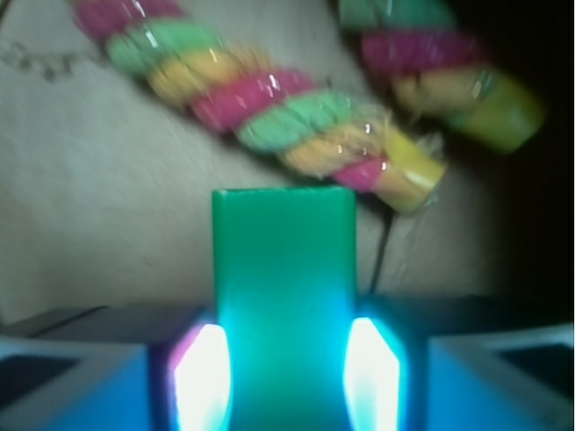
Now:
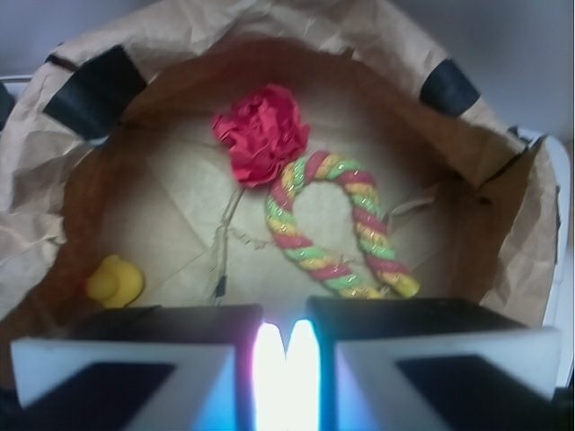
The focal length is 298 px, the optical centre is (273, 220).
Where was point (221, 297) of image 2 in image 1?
out of view
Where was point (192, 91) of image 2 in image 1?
out of view
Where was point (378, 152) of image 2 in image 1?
out of view
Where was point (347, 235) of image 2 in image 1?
[301, 15]
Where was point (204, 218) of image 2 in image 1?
out of view
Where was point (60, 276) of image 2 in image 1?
out of view
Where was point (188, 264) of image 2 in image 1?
out of view
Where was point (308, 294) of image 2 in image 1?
[207, 192]
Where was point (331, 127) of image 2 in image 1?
out of view
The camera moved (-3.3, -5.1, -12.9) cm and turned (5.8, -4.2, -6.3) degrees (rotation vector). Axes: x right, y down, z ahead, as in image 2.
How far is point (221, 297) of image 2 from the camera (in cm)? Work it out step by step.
Same point in image 1: out of view, so can't triangulate
Estimated depth: about 19.8 cm
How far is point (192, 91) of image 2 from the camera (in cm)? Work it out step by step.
Same point in image 1: out of view, so can't triangulate
Estimated depth: about 19.1 cm
